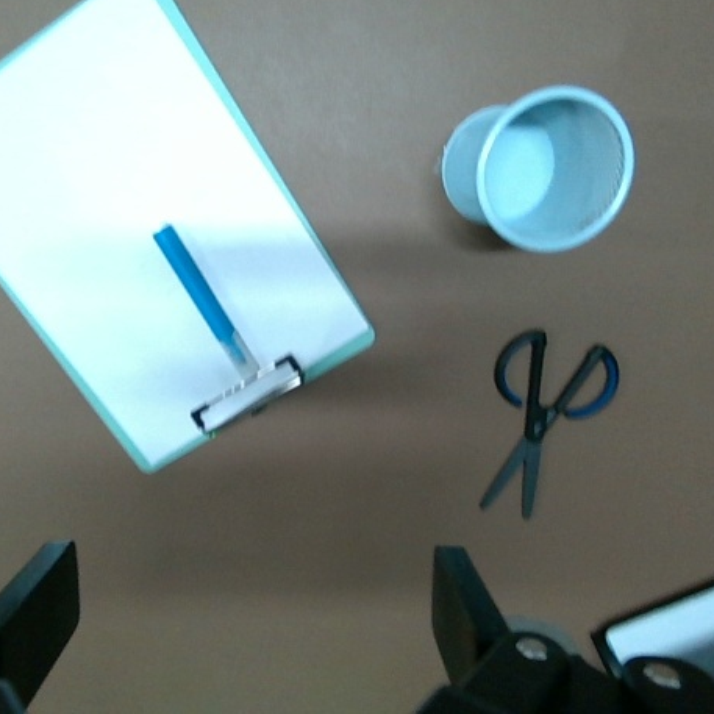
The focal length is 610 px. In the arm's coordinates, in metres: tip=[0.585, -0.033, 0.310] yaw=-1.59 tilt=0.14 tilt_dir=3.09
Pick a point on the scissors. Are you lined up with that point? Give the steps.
Scissors: pixel (536, 422)
Going straight down, the gripper lands at: (283, 318)
Error right in the picture ~ 0.203 m
Error up in the picture ~ -0.089 m
Picture right, in the arm's axes = (cos(yaw), sin(yaw)) = (cos(-1.59), sin(-1.59)) = (-0.019, -1.000)
Picture up, in the arm's axes = (-sin(yaw), cos(yaw)) = (1.000, -0.019)
Move = error right * picture right + error up * picture up = 0.203 * (-0.019, -1.000) + (-0.089) * (1.000, -0.019) = (-0.093, -0.201) m
Target = tip + move = (0.585, -0.033) + (-0.093, -0.201) = (0.492, -0.234) m
Length of the move = sqrt((-0.093)**2 + (-0.201)**2) = 0.221 m
Lined up (within 0.02 m)? 0.221 >= 0.02, so no
